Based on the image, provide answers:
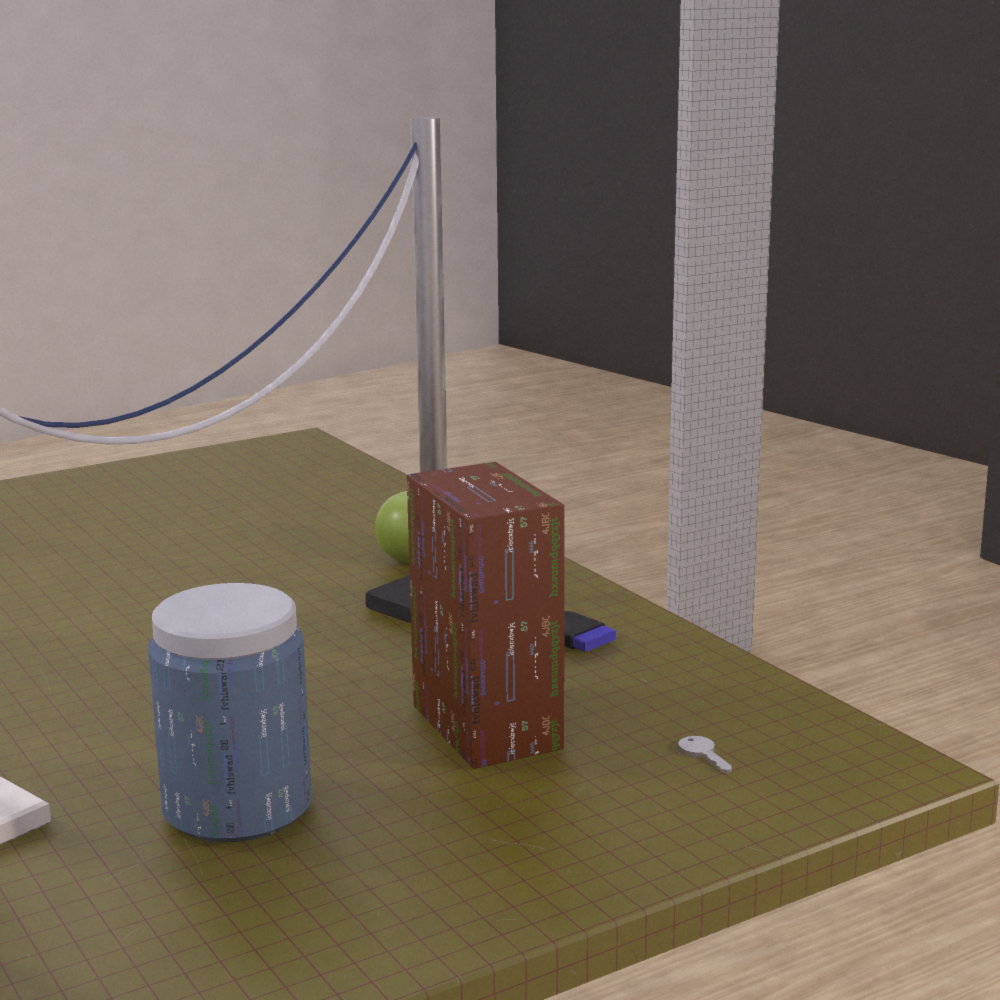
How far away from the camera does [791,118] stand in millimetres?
3952

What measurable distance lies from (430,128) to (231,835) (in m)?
0.492

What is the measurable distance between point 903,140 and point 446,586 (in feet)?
10.011

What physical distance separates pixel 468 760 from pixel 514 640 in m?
0.081

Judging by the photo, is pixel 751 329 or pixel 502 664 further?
pixel 751 329

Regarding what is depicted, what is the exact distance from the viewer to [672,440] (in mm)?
2554

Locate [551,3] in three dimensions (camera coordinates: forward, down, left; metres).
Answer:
(4.503, -1.388, -0.144)

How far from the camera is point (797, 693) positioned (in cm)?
106.2

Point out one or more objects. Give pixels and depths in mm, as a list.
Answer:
- box (487, 611): 938 mm
- key (703, 750): 979 mm

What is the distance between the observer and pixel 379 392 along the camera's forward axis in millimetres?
4440

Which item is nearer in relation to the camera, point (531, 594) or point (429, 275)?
point (531, 594)

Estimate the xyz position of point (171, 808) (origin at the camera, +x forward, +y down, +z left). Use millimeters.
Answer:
(891, 171, 182)

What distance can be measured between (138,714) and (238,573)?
0.840ft

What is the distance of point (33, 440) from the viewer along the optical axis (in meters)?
4.020

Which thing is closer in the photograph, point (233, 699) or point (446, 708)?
point (233, 699)

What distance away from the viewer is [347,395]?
441.2 cm

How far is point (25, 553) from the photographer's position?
133.3 centimetres

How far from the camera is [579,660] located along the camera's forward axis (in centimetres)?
111.6
